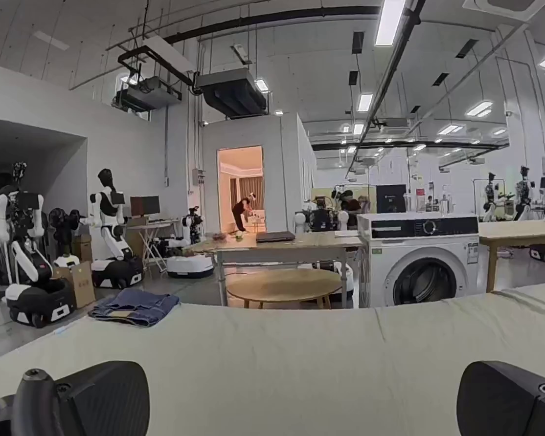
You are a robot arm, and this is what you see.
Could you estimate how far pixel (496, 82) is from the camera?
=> Approximately 5438 millimetres.
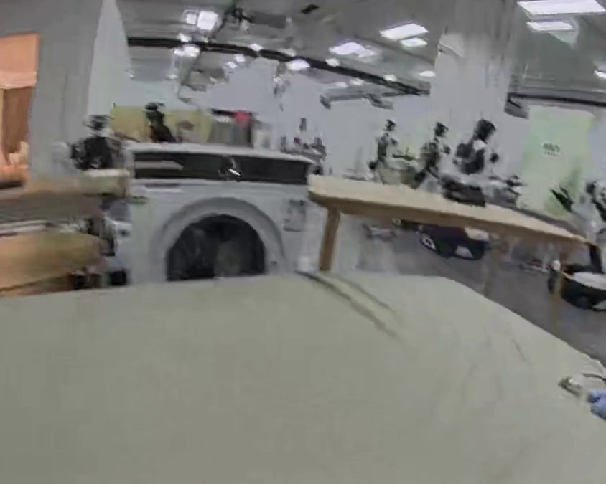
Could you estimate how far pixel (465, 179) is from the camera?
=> Approximately 4276 millimetres.
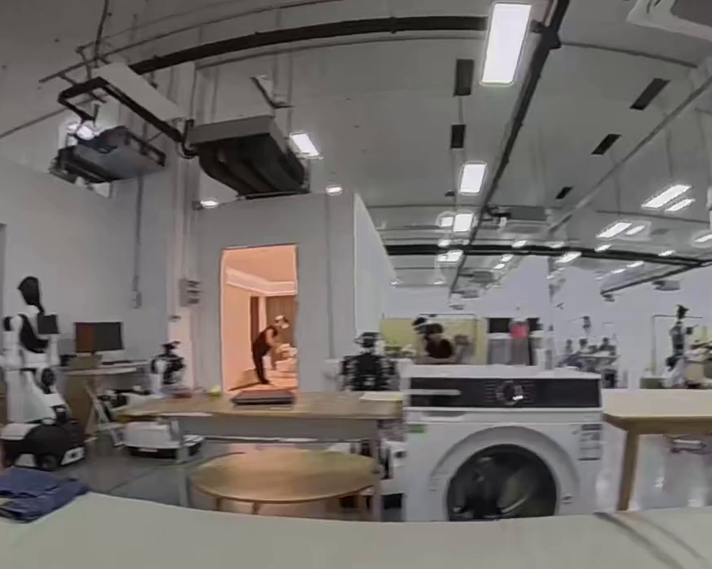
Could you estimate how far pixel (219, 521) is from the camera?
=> Approximately 838 millimetres.
